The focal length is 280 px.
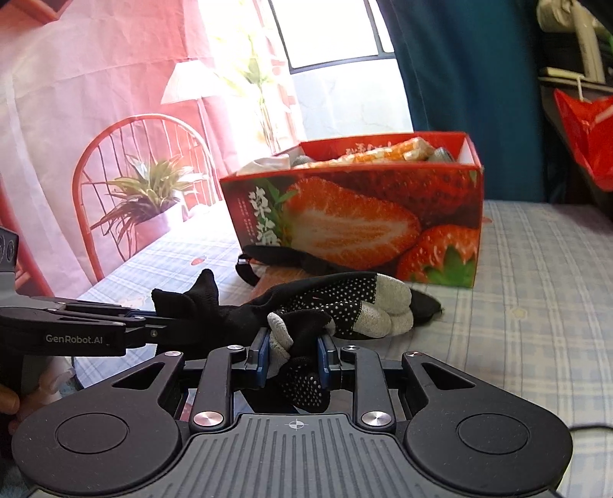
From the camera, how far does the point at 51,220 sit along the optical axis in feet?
1.378

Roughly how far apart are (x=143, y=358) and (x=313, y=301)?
0.238m

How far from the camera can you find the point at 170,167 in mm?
646

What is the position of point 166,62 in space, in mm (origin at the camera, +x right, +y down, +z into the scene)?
(-330, -539, 548)

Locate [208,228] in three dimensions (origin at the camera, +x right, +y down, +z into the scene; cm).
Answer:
(-18.1, -8.9, 59.6)

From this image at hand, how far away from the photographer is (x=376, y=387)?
0.070 metres

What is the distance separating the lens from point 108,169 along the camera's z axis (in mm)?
510

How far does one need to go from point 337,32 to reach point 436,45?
181.8 cm

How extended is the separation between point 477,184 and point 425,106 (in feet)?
1.132

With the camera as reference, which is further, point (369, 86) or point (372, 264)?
point (369, 86)

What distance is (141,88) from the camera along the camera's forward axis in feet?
1.695

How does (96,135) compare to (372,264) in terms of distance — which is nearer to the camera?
(372,264)

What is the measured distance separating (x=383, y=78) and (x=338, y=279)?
2.060m

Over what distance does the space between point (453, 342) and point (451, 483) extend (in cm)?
21.1

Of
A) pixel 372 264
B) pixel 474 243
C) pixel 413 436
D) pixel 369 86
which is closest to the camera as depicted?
pixel 413 436

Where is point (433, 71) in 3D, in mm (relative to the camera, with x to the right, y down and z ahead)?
(257, -366, 388)

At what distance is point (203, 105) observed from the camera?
0.684 meters

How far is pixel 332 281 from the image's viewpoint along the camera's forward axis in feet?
0.521

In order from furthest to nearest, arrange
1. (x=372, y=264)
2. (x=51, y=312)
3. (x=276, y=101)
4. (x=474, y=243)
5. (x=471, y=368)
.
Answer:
1. (x=276, y=101)
2. (x=372, y=264)
3. (x=474, y=243)
4. (x=471, y=368)
5. (x=51, y=312)

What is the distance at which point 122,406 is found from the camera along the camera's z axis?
5.4 centimetres

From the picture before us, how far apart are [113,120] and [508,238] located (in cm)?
77.7

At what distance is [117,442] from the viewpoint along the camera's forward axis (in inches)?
1.68

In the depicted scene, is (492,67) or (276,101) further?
(276,101)
